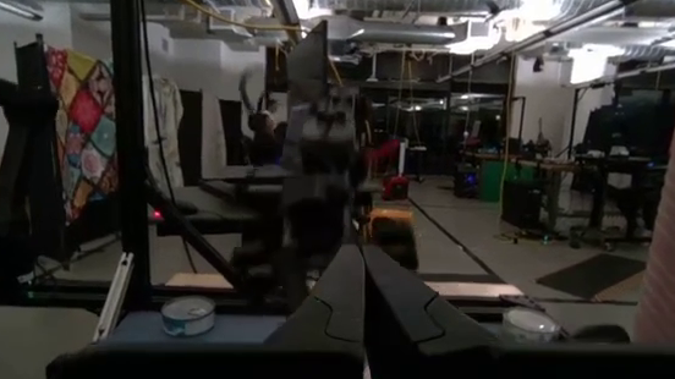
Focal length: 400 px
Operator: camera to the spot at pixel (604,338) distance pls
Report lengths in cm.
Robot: The distance between the lens and the spot at pixel (604,338) is 61.0 centimetres.
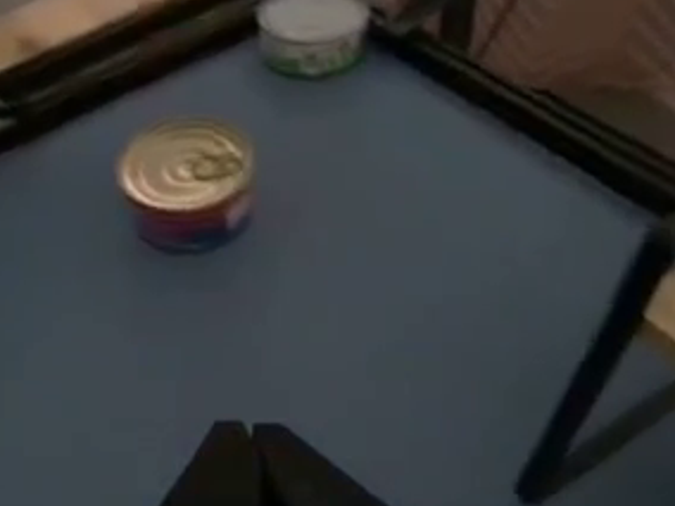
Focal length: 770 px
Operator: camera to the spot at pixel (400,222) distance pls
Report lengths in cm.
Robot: The distance between the lens and the spot at pixel (400,222) is 51.3 centimetres.
